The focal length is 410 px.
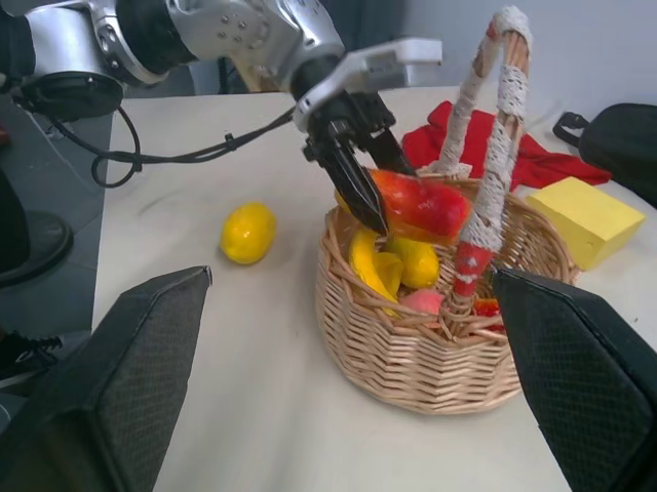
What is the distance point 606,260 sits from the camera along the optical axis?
0.469 m

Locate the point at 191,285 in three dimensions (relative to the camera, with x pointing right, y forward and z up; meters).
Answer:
(-0.029, 0.089, -0.009)

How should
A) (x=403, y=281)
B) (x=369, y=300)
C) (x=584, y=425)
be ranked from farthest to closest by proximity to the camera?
1. (x=403, y=281)
2. (x=369, y=300)
3. (x=584, y=425)

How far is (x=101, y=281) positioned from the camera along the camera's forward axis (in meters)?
0.368

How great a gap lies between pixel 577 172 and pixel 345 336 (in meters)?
0.532

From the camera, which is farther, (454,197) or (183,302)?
(454,197)

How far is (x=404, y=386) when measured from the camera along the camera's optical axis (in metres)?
0.275

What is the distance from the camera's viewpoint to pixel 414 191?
288 mm

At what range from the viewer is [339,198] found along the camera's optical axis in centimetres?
31.0

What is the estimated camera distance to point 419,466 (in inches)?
10.68

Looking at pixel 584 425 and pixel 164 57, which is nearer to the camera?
pixel 584 425

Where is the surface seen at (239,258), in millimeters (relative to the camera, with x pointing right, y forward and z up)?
(-76, 376, -13)

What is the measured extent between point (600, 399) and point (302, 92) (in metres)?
0.254

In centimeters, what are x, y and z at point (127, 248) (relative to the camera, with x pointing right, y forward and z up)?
(-19.5, 40.6, -0.4)

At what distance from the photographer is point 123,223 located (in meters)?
0.432

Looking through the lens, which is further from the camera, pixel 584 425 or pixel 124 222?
pixel 124 222

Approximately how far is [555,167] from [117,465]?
696 mm

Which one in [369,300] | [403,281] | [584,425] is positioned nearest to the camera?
[584,425]

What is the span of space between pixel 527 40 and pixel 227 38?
184 mm

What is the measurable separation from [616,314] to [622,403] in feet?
0.055

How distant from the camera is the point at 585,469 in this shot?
0.065 m

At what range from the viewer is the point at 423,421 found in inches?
11.53

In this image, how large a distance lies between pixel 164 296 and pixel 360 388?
0.861ft
